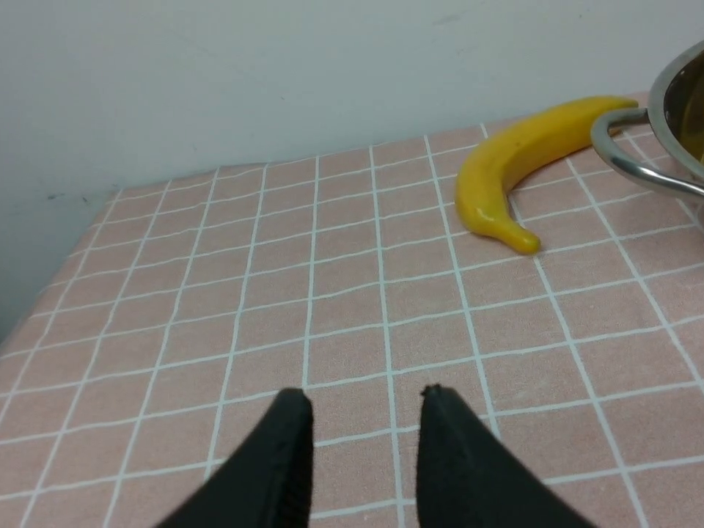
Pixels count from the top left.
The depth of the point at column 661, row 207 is 40 centimeters.
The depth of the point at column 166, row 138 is 54 centimeters.
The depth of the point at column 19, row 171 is 55 centimeters.
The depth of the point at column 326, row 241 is 44 centimeters.
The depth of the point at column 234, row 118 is 53 centimeters.
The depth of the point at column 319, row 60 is 51 centimeters.
